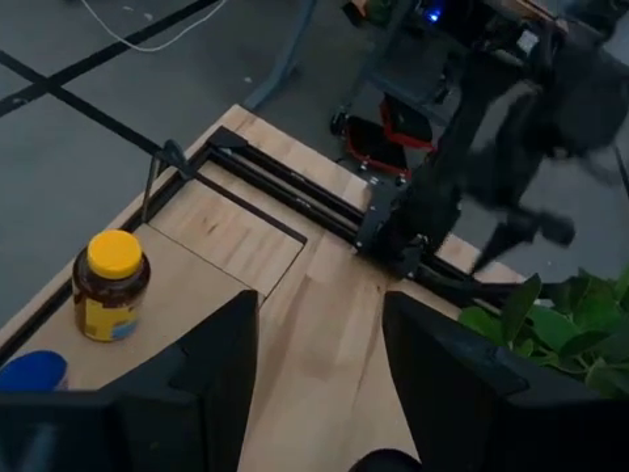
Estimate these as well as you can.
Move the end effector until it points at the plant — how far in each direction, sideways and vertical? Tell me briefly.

Roughly 17.2 cm right and 7.3 cm down.

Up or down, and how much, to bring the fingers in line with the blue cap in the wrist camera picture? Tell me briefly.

You need 16.6 cm down.

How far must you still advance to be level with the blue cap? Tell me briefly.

About 19.1 cm along the axis.

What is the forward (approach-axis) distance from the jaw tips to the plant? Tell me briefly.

10.4 cm from the fingertips.

